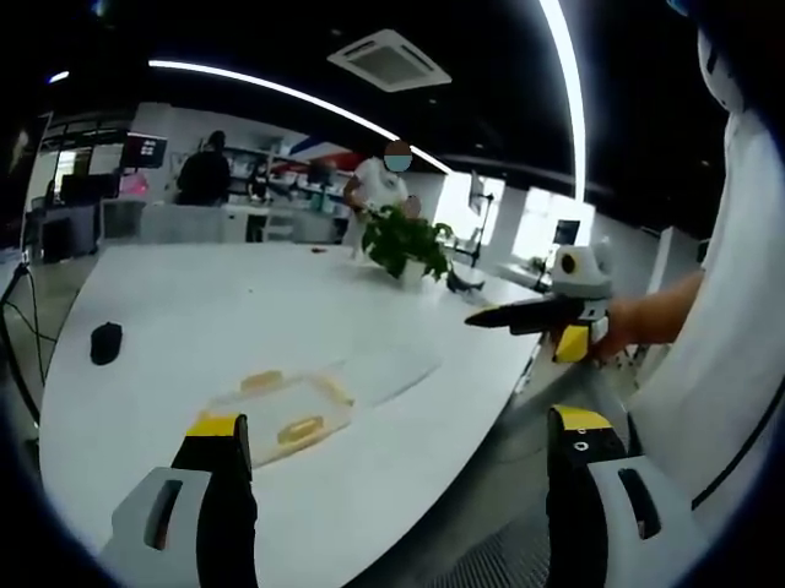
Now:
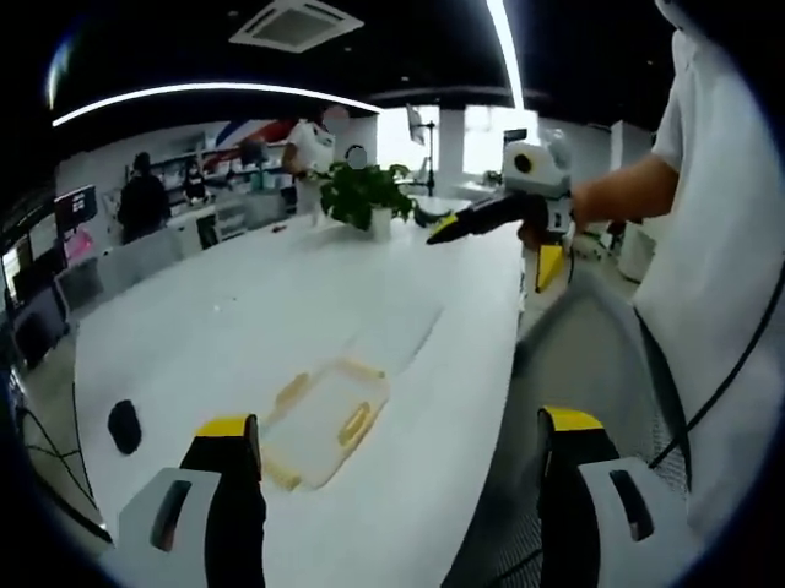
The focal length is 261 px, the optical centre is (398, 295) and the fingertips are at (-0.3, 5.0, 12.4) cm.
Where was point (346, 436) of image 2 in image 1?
[287, 437]
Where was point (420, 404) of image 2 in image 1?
[375, 440]
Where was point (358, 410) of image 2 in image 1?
[308, 420]
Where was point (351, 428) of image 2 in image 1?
[295, 432]
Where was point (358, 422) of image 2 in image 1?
[305, 430]
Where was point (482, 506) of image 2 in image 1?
[405, 546]
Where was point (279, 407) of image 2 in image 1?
[244, 390]
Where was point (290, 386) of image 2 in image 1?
[260, 376]
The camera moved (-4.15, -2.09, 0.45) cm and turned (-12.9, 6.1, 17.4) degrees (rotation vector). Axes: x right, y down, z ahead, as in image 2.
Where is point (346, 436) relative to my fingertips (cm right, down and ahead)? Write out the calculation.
Same point in image 1: (287, 437)
Lens distortion: significant, but it mostly cancels in the depth
Corrected for the turn = (287, 437) rotated by (12.9, -6.1, -17.4) degrees = (304, 401)
Parallax in x = 304 − 346 = -42 px
Pixels from centre = 304 − 398 = -94 px
Depth = (focal length × move right − pixels from centre × move ahead) ÷ parallax = (261 × (-4.15) − (-94) × 0.45) ÷ (-42) = (-1083.15 − (-42.3)) ÷ (-42) = -1040.85 ÷ (-42) = 24.8 cm
Right of the camera ≈ -5.6 cm
Down from the camera ≈ 15.3 cm
From the fingertips = (right, down, depth) − fingertips = (-5.6, 15.3, 24.8) − (-0.3, 5.0, 12.4) = (-5.3, 10.3, 12.4) cm
Between the fingers? no
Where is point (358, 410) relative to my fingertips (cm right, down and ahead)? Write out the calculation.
Same point in image 1: (308, 420)
Lens distortion: significant, but it mostly cancels in the depth
Corrected for the turn = (308, 420) rotated by (12.9, -6.1, -17.4) degrees = (317, 381)
Parallax in x = 317 − 358 = -41 px
Pixels from centre = 317 − 398 = -81 px
Depth = (focal length × move right − pixels from centre × move ahead) ÷ parallax = (261 × (-4.15) − (-81) × 0.45) ÷ (-41) = (-1083.15 − (-36.45)) ÷ (-41) = -1046.7 ÷ (-41) = 25.5 cm
Right of the camera ≈ -4.2 cm
Down from the camera ≈ 12.2 cm
From the fingertips = (right, down, depth) − fingertips = (-4.2, 12.2, 25.5) − (-0.3, 5.0, 12.4) = (-3.9, 7.2, 13.1) cm
Between the fingers? no
